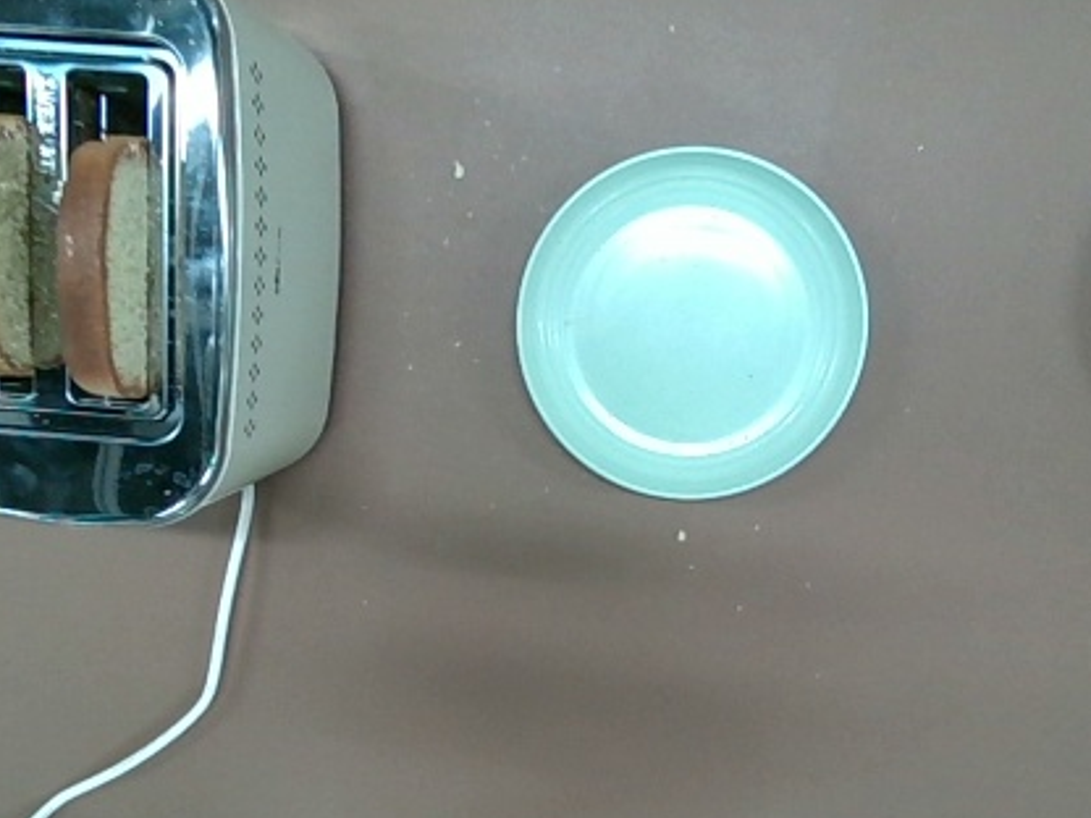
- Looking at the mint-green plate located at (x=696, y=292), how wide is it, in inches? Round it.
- 8 inches
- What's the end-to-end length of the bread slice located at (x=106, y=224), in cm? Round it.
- 10 centimetres
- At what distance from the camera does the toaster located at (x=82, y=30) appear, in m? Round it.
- 0.41 metres
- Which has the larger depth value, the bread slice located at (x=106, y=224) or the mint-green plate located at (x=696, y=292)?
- the mint-green plate
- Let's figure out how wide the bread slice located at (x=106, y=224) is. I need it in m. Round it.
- 0.04 metres
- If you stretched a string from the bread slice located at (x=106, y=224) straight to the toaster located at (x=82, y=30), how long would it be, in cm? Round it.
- 9 centimetres
